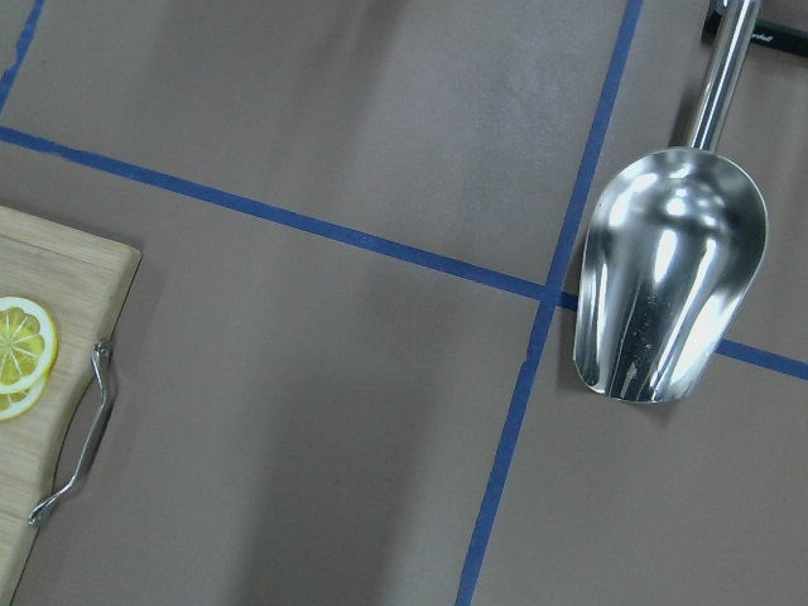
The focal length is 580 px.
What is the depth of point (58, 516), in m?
0.360
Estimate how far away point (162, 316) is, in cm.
37.5
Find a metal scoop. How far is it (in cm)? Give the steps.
Position in the image: (677, 227)
Opposite edges: (624, 169), (765, 240)
Span in pixels = sqrt((765 - 624)^2 + (240 - 169)^2) = 158 px
Actual span: about 8.5 cm
Depth = focal length * actual span / span in pixels = 580 * 8.5 / 158 = 31.2 cm
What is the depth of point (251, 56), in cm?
39.8
